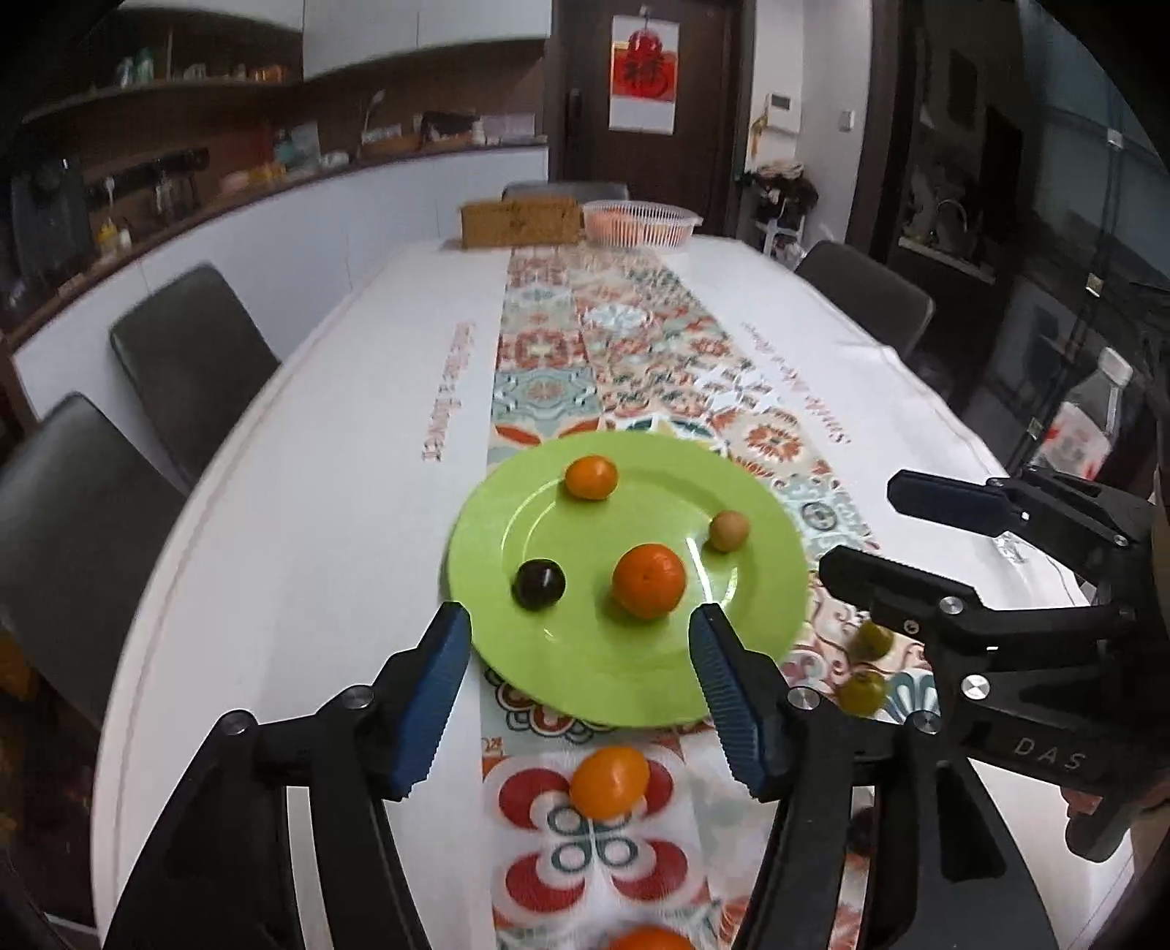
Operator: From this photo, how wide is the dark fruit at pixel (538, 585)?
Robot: 3cm
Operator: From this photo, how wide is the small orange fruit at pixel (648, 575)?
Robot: 4cm
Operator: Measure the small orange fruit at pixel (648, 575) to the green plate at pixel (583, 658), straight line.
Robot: 6cm
